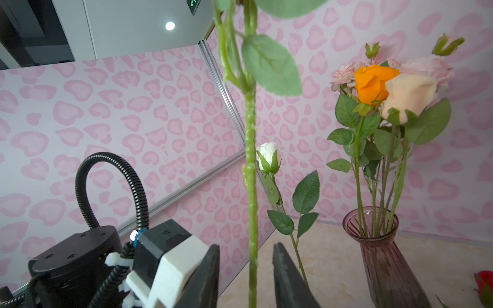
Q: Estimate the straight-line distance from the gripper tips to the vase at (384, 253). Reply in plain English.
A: Measured from the fingertips, the vase at (384, 253) is 38.3 centimeters away.
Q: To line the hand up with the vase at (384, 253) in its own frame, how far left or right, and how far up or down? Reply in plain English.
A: To line the gripper up with the vase at (384, 253) in its own frame, it should move 27.3 centimeters right and 22.2 centimeters down.
